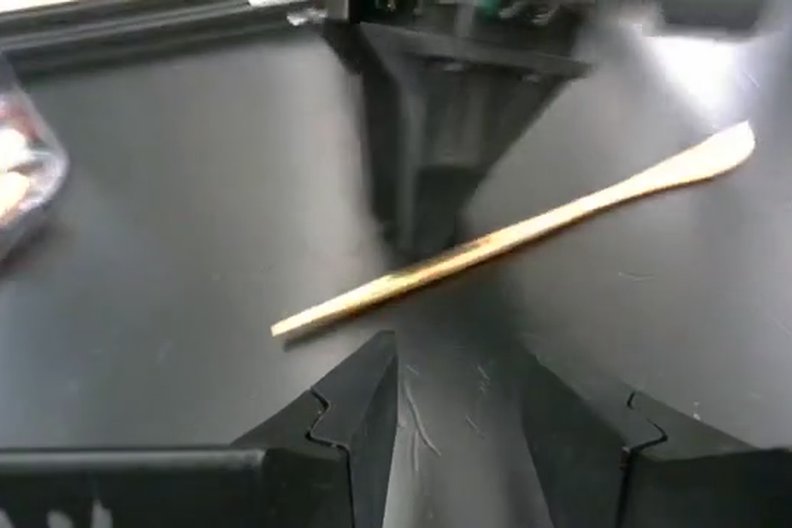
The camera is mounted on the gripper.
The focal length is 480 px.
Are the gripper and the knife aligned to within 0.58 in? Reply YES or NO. NO
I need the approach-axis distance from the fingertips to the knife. Approx. 2.9 in.
